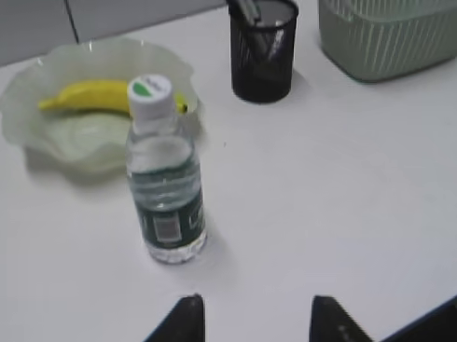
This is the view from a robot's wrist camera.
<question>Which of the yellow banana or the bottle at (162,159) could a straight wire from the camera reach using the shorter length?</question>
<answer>the bottle</answer>
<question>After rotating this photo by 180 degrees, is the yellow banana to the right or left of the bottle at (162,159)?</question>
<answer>right</answer>
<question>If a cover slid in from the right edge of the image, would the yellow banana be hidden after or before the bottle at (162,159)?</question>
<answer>after</answer>
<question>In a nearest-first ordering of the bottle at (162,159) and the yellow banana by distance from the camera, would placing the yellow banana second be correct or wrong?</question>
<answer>correct</answer>
